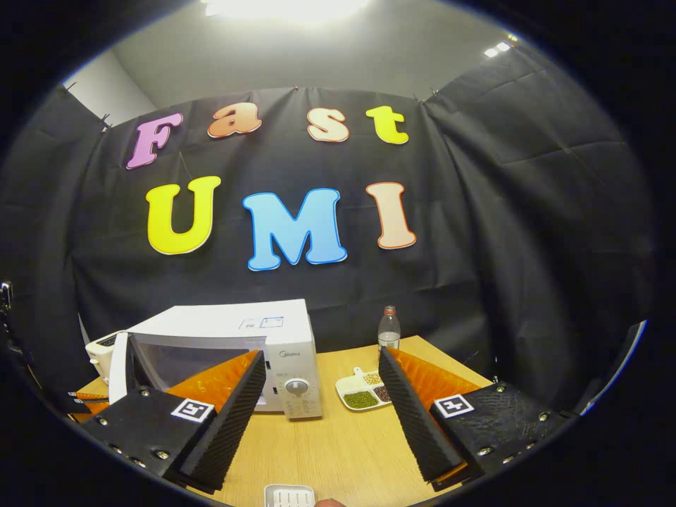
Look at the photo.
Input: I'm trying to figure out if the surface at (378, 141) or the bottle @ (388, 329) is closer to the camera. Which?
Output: bottle @ (388, 329)
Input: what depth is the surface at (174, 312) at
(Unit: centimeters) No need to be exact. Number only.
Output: 48
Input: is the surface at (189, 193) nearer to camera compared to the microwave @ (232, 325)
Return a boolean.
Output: false
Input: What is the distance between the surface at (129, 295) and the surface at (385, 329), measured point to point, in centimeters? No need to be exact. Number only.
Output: 93
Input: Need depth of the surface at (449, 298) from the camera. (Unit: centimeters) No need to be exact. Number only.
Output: 81
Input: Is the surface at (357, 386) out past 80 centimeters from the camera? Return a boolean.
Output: false
